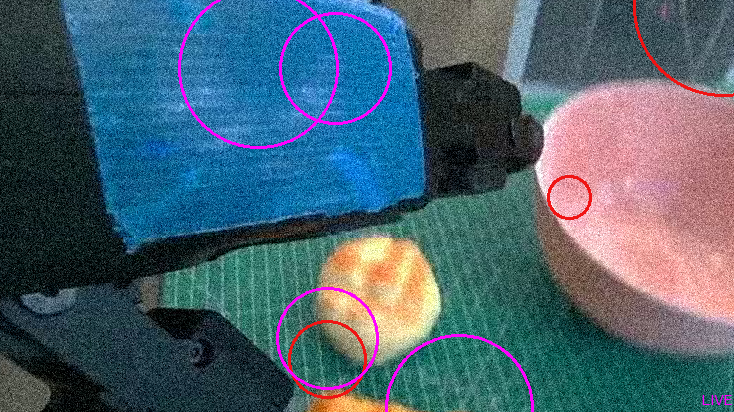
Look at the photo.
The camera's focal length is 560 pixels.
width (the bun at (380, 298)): 7 cm
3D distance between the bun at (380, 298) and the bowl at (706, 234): 25 cm
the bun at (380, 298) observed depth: 32 cm
